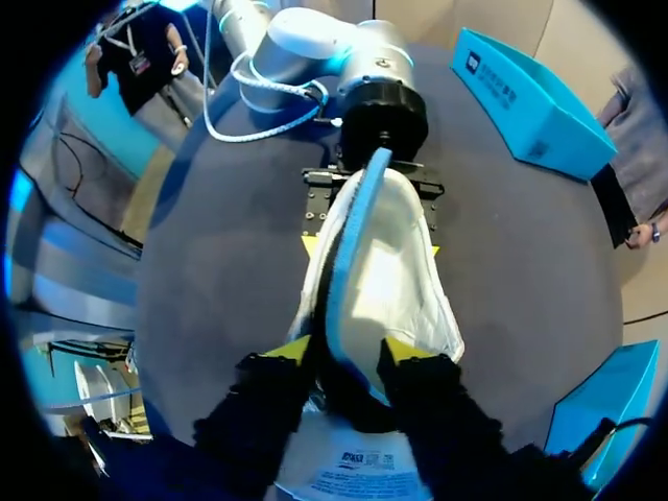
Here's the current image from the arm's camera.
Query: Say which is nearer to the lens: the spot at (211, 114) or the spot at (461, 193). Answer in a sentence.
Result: Between the spot at (211, 114) and the spot at (461, 193), the one more in the foreground is the spot at (461, 193).
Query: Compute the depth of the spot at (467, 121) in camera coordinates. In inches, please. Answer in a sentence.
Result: The spot at (467, 121) lies at roughly 11.8 inches from the camera.
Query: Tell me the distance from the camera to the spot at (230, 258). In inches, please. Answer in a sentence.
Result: The camera's distance to the spot at (230, 258) comes out to 9.3 inches.
